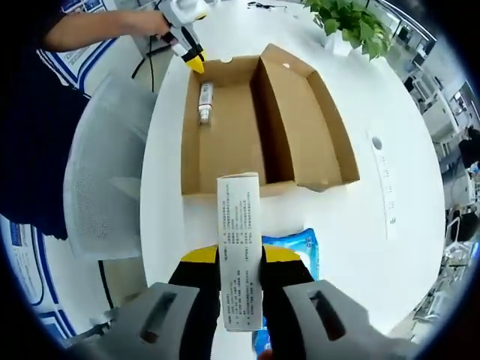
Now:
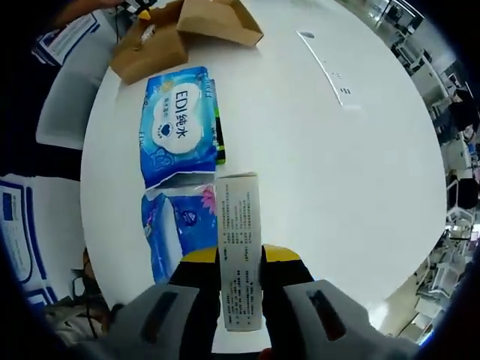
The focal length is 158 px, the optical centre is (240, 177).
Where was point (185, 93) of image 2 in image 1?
hidden
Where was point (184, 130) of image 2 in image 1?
hidden
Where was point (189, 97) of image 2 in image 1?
hidden
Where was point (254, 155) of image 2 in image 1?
hidden
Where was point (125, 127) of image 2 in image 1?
hidden
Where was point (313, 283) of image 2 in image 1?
on the gripper
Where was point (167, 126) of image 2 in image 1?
hidden
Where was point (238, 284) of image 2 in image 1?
moved
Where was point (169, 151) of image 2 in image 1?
hidden
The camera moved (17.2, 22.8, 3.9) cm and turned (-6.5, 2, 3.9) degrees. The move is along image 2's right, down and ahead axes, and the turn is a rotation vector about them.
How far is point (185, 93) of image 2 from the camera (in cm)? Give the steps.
In image 1: hidden, so can't triangulate
Depth by eye ≈ 19.2 cm
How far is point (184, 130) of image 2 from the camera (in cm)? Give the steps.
In image 1: hidden, so can't triangulate
Depth by eye ≈ 18.6 cm
